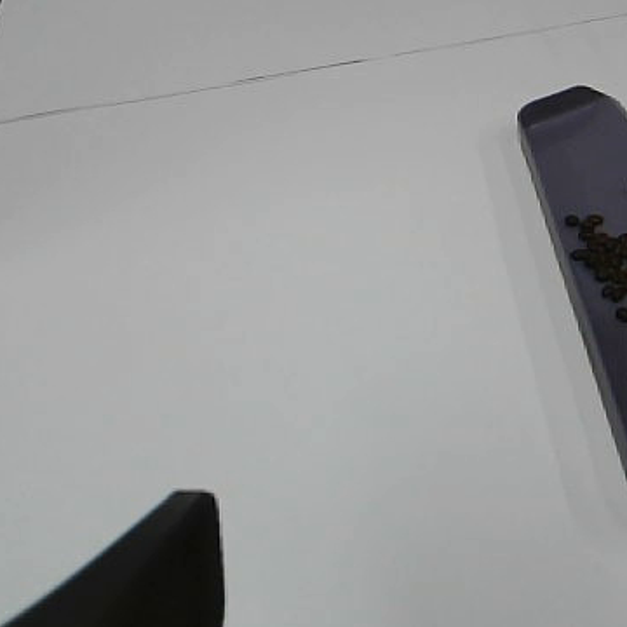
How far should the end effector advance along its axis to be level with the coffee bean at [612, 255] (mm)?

383 millimeters

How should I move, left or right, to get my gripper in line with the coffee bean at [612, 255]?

Right

